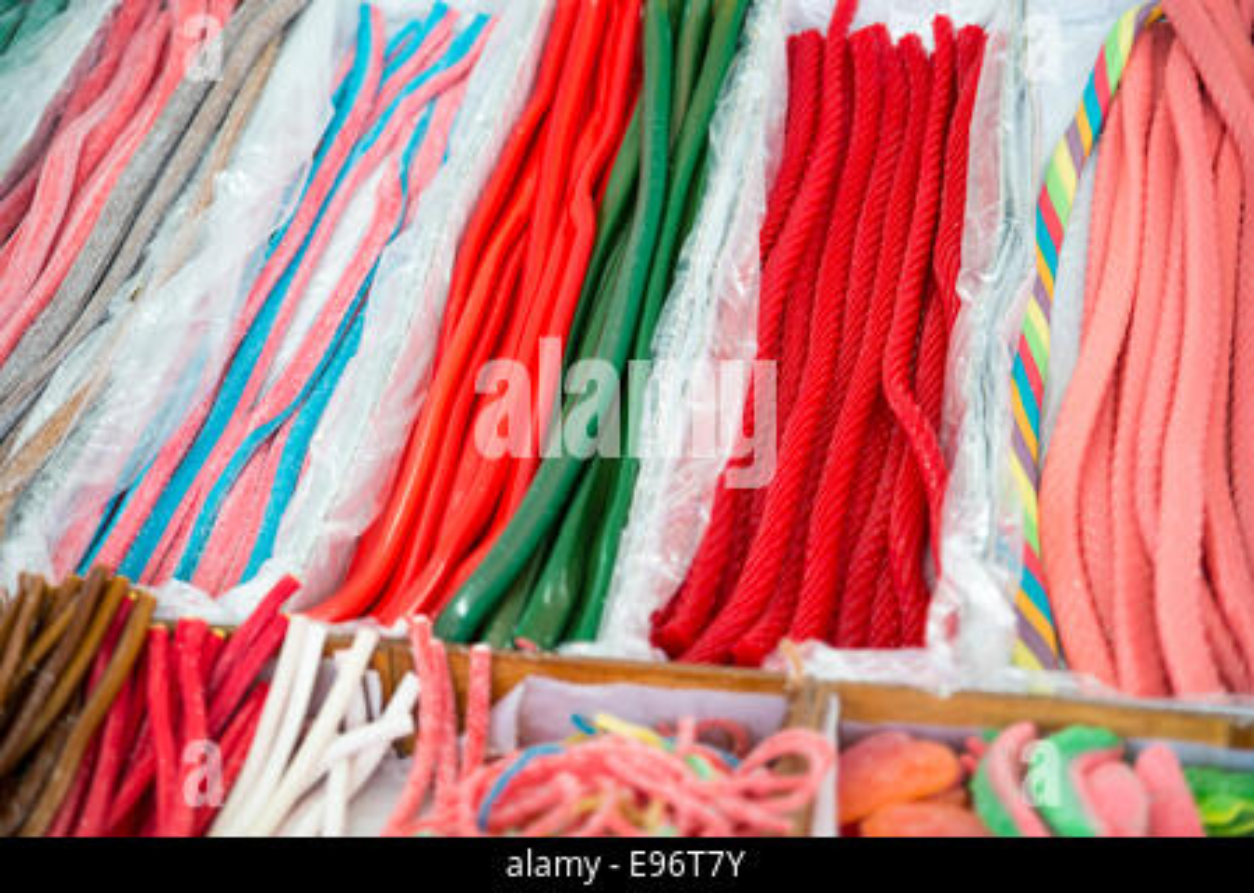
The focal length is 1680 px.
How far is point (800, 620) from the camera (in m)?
0.81
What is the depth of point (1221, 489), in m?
0.82
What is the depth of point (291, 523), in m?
0.90
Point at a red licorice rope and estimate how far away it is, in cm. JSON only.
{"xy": [814, 369], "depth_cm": 88.2}
